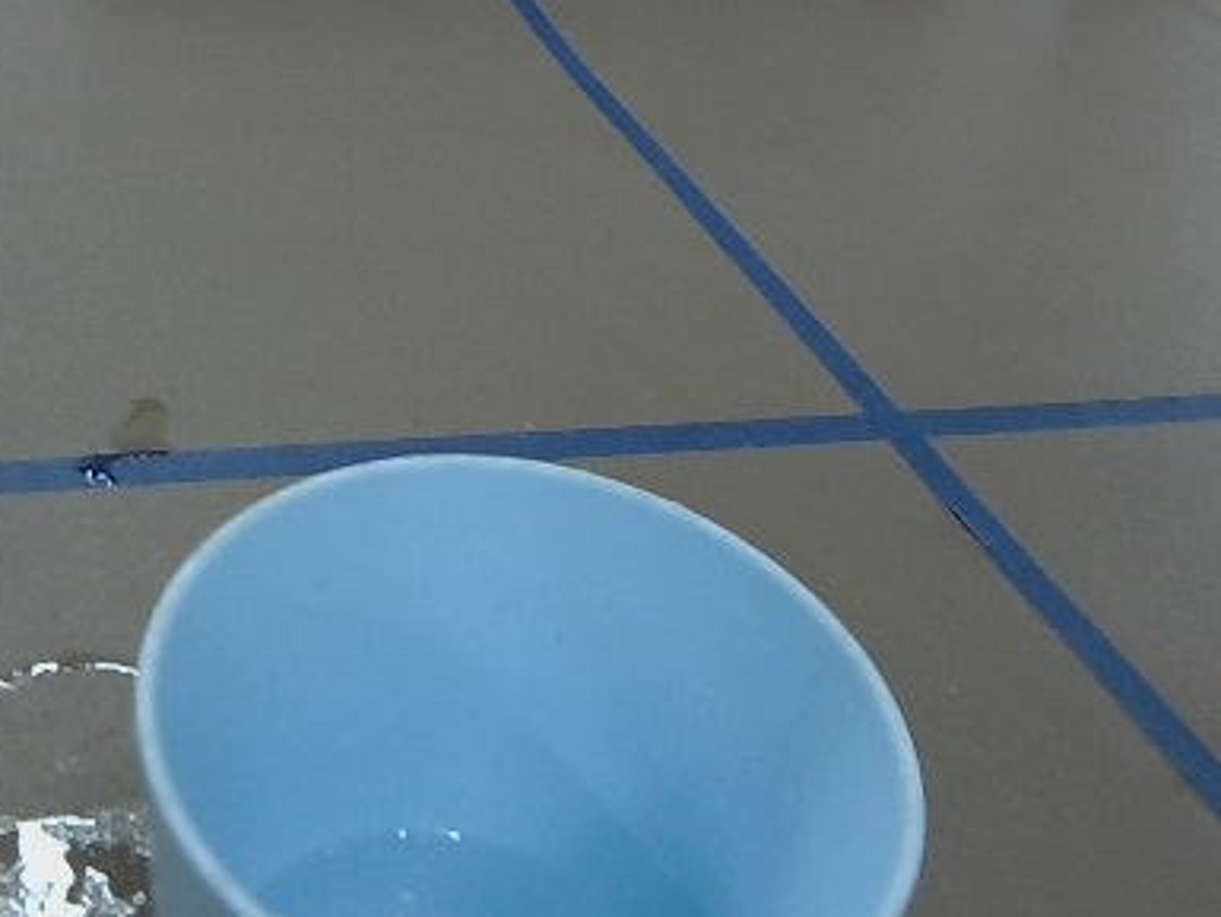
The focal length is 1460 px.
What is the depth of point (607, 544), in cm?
17.7
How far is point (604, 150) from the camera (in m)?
0.466
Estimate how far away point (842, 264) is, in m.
0.421
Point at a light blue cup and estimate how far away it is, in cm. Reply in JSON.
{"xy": [540, 798], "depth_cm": 19.3}
